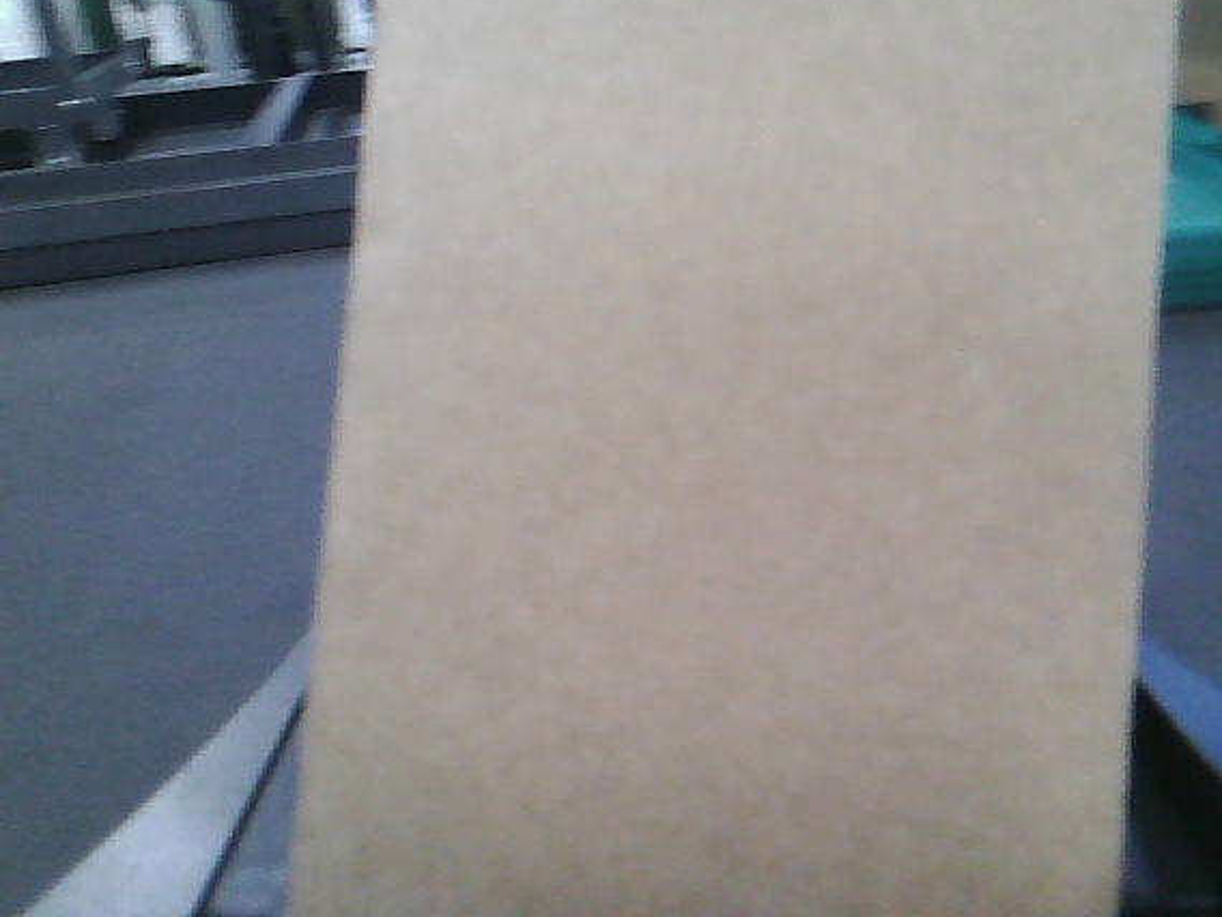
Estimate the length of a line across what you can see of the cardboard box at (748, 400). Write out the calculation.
Actual span ~ 5.7 cm
Edge pixels: (341, 374), (1146, 426)
Span in the image = sqrt((1146 - 341)**2 + (426 - 374)**2) = 807 px
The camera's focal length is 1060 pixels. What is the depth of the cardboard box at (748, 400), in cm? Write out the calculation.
Distance = focal length * actual span / span in the image = 1060 * 5.7 / 807 = 7.5 cm
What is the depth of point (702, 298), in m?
0.07
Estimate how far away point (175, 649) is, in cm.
56.4
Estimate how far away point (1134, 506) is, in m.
0.07
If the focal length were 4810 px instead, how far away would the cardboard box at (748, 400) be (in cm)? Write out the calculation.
Distance = focal length * actual span / span in the image = 4810 * 5.7 / 807 = 34.0 cm
